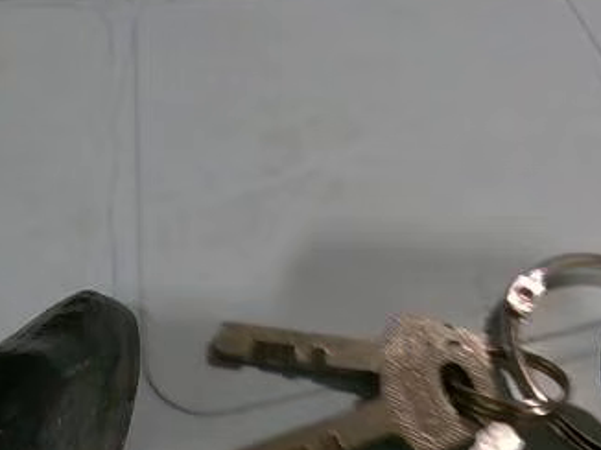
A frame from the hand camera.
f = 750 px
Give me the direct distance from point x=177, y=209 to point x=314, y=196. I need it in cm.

2.5 cm

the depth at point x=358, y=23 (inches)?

7.3 in

